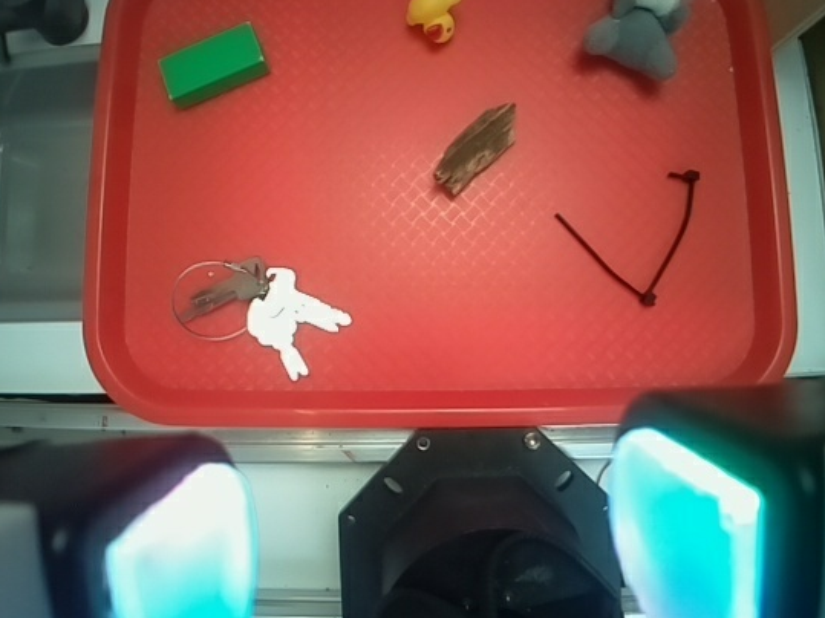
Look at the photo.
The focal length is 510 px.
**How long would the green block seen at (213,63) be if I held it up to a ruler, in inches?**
2.4in

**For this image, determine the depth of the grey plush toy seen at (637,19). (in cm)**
27.1cm

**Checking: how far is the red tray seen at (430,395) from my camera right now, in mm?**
286mm

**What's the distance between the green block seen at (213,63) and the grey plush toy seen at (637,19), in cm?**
24.4cm

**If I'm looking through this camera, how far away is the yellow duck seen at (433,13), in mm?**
290mm

